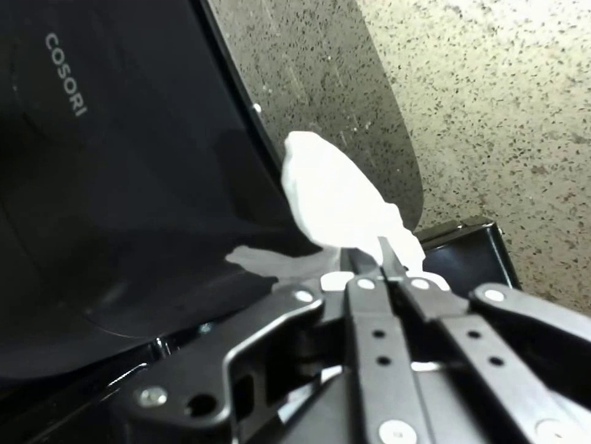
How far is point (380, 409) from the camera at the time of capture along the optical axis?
0.07 meters

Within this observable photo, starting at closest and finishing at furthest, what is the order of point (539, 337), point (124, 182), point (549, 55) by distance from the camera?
point (539, 337) → point (124, 182) → point (549, 55)

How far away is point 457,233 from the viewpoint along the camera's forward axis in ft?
1.00

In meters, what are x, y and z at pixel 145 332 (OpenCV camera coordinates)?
(-0.080, 0.059, 0.240)

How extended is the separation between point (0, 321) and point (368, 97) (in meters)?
0.32

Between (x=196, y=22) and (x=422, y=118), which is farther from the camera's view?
(x=422, y=118)

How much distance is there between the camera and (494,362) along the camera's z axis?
0.09 metres

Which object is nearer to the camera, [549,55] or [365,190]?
[365,190]

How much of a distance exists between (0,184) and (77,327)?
7.8cm

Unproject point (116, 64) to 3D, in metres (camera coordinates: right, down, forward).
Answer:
(-0.070, -0.062, 0.175)

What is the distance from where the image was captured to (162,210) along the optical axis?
18.6 centimetres

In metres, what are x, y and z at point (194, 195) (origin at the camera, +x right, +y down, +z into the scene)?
(-0.040, -0.010, 0.180)

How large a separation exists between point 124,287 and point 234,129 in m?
0.10

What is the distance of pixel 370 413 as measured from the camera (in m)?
0.07

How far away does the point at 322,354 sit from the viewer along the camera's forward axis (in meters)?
0.12

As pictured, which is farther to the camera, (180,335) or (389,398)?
(180,335)

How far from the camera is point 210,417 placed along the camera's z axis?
3.42 inches

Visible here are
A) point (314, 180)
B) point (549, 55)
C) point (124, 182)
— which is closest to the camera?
point (314, 180)

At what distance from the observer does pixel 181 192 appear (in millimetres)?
181

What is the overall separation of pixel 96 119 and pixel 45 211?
0.05m

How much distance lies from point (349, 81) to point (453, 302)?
0.32 metres

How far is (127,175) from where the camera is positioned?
0.608 ft
